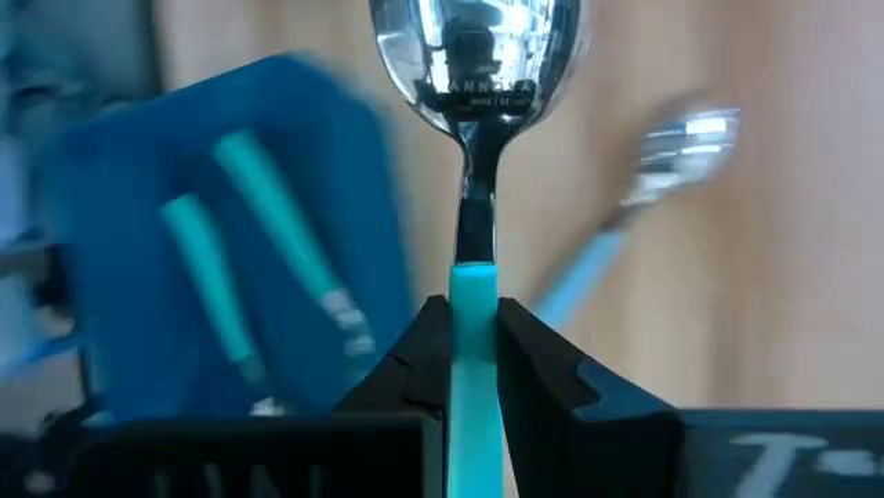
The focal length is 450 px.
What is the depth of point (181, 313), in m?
0.296
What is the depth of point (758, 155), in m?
0.179
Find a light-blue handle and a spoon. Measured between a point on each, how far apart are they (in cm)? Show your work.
Light-blue handle: at (557, 309), depth ≈ 21.5 cm
Spoon: at (688, 144), depth ≈ 18.7 cm
Offset across the image ≈ 8.7 cm
Depth offset = 21.5 - 18.7 = 2.8 cm
Straight-line distance = √(offset across the image² + depth offset²) = √(8.7² + 2.8²) = 9.1 cm
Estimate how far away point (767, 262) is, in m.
0.183
